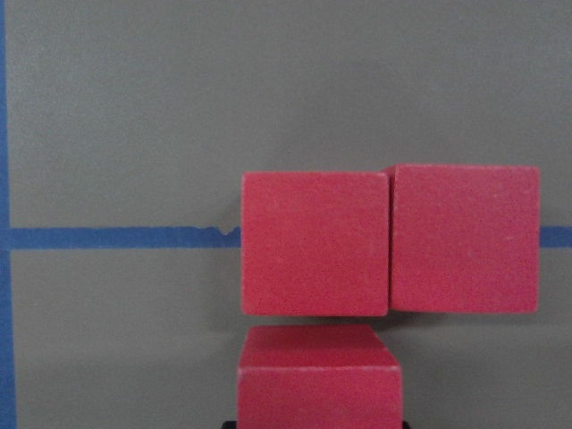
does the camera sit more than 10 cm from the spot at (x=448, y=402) Yes.
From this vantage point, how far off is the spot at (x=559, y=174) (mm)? ~193 mm.
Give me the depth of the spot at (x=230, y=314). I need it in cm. ~19.3 cm.
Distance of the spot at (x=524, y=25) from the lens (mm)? ~192 mm.
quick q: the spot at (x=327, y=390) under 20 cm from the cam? Yes.
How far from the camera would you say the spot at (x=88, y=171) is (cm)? ~19.1 cm.
